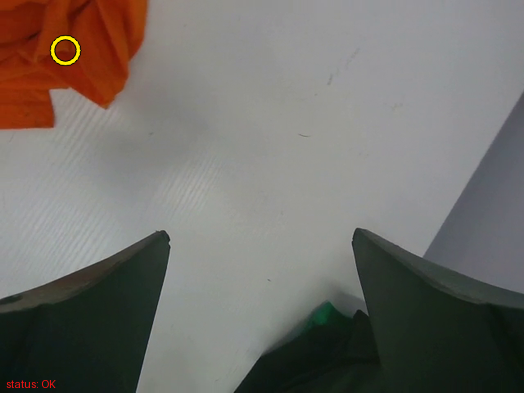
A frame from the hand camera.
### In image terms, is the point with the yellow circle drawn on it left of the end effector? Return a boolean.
True

